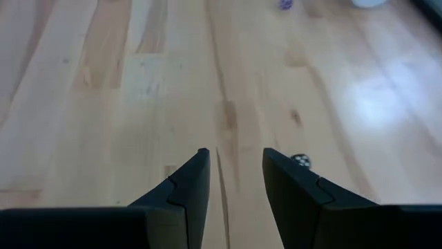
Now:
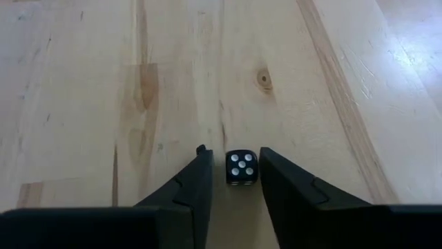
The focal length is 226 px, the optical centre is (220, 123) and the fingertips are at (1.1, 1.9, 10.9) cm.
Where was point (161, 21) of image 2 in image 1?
[232, 76]
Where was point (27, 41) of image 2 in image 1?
[149, 79]
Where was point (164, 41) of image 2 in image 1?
[235, 88]
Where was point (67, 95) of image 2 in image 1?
[181, 115]
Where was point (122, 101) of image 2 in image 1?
[216, 122]
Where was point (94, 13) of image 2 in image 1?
[189, 65]
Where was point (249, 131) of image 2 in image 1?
[290, 145]
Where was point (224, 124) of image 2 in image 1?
[277, 140]
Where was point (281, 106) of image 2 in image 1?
[306, 132]
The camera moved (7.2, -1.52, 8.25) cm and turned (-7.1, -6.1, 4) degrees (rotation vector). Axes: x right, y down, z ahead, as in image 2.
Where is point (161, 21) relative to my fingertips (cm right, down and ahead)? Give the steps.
Match in image 1: (232, 76)
Lens distortion: small
With the camera's turn undone = (232, 76) rotated by (7.1, 6.1, -4) degrees = (253, 44)
Disparity in x = 253 - 161 = 92 px
Pixels from centre = 253 - 220 = 33 px
Depth = (focal length · move right - pixels from centre · move ahead) / disparity = (226 · 7.2 - 33 · 8.25) / 92 = (1627.2 - 272.25) / 92 = 1354.95 / 92 = 14.7 cm
Right of the camera = (x - centre x) · depth / focal length = (161 - 220) · 14.7 / 226 = -3.8 cm
Down from the camera = (y - centre y) · depth / focal length = (21 - 123) · 14.7 / 226 = -6.6 cm
From the fingertips = (right, down, depth) - fingertips = (-3.8, -6.6, 14.7) - (1.1, 1.9, 10.9) = (-4.9, -8.5, 3.8) cm
Would closing now pinch that exact spot? no
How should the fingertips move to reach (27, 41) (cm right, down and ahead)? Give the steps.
Match in image 1: (149, 79)
Lens distortion: small
With the camera's turn undone = (149, 79) rotated by (7.1, 6.1, -4) degrees = (169, 55)
Disparity in x = 169 - 27 = 142 px
Pixels from centre = 169 - 220 = -51 px
Depth = (focal length · move right - pixels from centre · move ahead) / disparity = (226 · 7.2 - (-51) · 8.25) / 142 = (1627.2 - (-420.75)) / 142 = 2047.95 / 142 = 14.4 cm
Right of the camera = (x - centre x) · depth / focal length = (27 - 220) · 14.4 / 226 = -12.3 cm
Down from the camera = (y - centre y) · depth / focal length = (41 - 123) · 14.4 / 226 = -5.2 cm
From the fingertips = (right, down, depth) - fingertips = (-12.3, -5.2, 14.4) - (1.1, 1.9, 10.9) = (-13.4, -7.1, 3.5) cm
Would closing now pinch that exact spot? no
